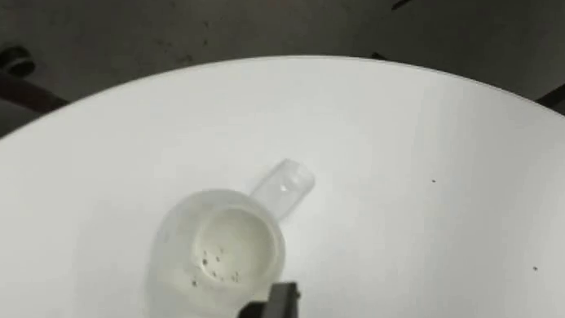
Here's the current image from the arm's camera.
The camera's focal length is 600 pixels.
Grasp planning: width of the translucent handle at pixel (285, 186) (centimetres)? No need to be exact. Maybe 3 centimetres.
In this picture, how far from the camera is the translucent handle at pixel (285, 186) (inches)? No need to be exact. The depth is 18 inches.
